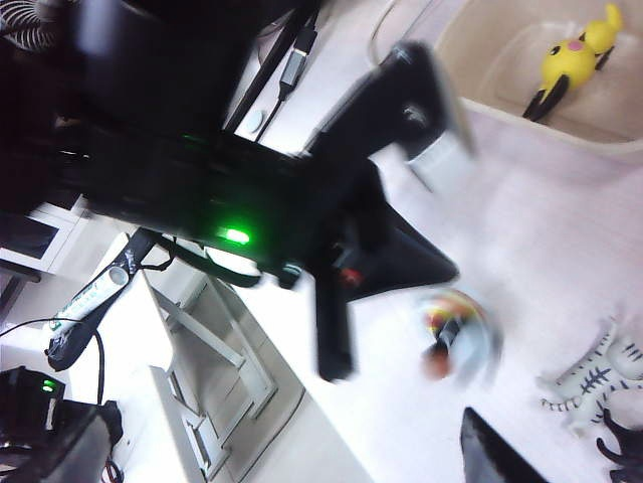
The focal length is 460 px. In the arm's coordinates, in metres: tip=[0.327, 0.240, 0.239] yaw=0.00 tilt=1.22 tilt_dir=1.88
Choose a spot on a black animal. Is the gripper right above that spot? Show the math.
Black animal: at (625, 450)
Going straight down, the gripper lands: below the image
Gap right in the image ≈ 0.029 m
Gap up in the image ≈ 0.015 m
Image right, in the arm's axes = (cos(yaw), sin(yaw)) = (cos(0.00), sin(0.00)) = (1.000, 0.000)
Image up, in the arm's axes = (-sin(yaw), cos(yaw)) = (0.000, 1.000)
Move = gap right × image right + gap up × image up = 0.029 × (1.000, 0.000) + 0.015 × (0.000, 1.000) = (0.029, 0.015) m
Goal = tip + move = (0.327, 0.240) + (0.029, 0.015) = (0.356, 0.255) m
Length of the move = √(0.029² + 0.015²) = 0.033 m
Lined up (within 0.02 m)? 0.033 ≥ 0.02, so no
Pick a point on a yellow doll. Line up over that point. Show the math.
Yellow doll: at (571, 62)
Going straight down, the gripper lands: below the image
Gap right in the image ≈ 0.066 m
Gap up in the image ≈ 0.227 m
Image right, in the arm's axes = (cos(yaw), sin(yaw)) = (cos(0.00), sin(0.00)) = (1.000, 0.000)
Image up, in the arm's axes = (-sin(yaw), cos(yaw)) = (0.000, 1.000)
Move = gap right × image right + gap up × image up = 0.066 × (1.000, 0.000) + 0.227 × (0.000, 1.000) = (0.066, 0.227) m
Goal = tip + move = (0.327, 0.240) + (0.066, 0.227) = (0.393, 0.467) m
Length of the move = √(0.066² + 0.227²) = 0.236 m
Already lined up (within 0.02 m)? 0.236 ≥ 0.02, so no
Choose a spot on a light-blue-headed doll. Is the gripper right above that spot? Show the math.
Light-blue-headed doll: at (457, 337)
Going straight down, the gripper lands: below the image
Gap right in the image ≈ -0.046 m
Gap up in the image ≈ 0.086 m
Image right, in the arm's axes = (cos(yaw), sin(yaw)) = (cos(0.00), sin(0.00)) = (1.000, 0.000)
Image up, in the arm's axes = (-sin(yaw), cos(yaw)) = (0.000, 1.000)
Move = gap right × image right + gap up × image up = -0.046 × (1.000, 0.000) + 0.086 × (0.000, 1.000) = (-0.046, 0.086) m
Goal = tip + move = (0.327, 0.240) + (-0.046, 0.086) = (0.281, 0.326) m
Length of the move = √((-0.046)² + 0.086²) = 0.098 m
Lined up (within 0.02 m)? 0.098 ≥ 0.02, so no
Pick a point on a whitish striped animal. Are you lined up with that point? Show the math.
Whitish striped animal: at (595, 377)
Going straight down, the gripper lands: below the image
Gap right in the image ≈ 0.024 m
Gap up in the image ≈ 0.050 m
Image right, in the arm's axes = (cos(yaw), sin(yaw)) = (cos(0.00), sin(0.00)) = (1.000, 0.000)
Image up, in the arm's axes = (-sin(yaw), cos(yaw)) = (0.000, 1.000)
Move = gap right × image right + gap up × image up = 0.024 × (1.000, 0.000) + 0.050 × (0.000, 1.000) = (0.024, 0.050) m
Goal = tip + move = (0.327, 0.240) + (0.024, 0.050) = (0.351, 0.290) m
Length of the move = √(0.024² + 0.050²) = 0.055 m
Lined up (within 0.02 m)? 0.055 ≥ 0.02, so no
